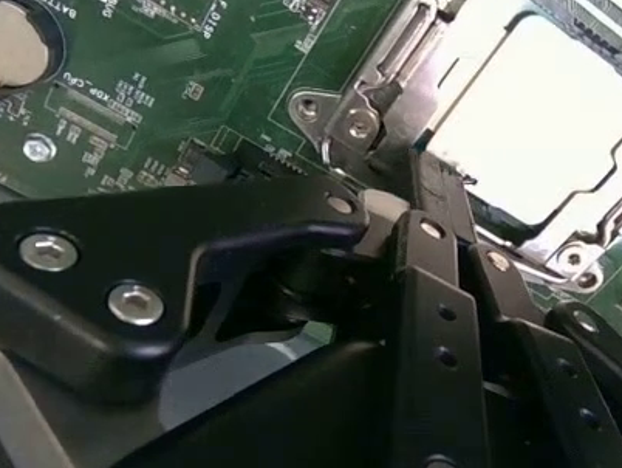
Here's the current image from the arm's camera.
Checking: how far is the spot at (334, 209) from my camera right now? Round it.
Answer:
11 centimetres
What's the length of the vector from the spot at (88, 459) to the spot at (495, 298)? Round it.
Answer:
7 centimetres
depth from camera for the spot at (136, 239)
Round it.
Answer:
8 centimetres
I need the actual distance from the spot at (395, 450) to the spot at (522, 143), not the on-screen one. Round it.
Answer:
10 centimetres
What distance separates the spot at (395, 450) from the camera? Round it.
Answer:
6 centimetres
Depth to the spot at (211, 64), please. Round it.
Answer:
15 centimetres
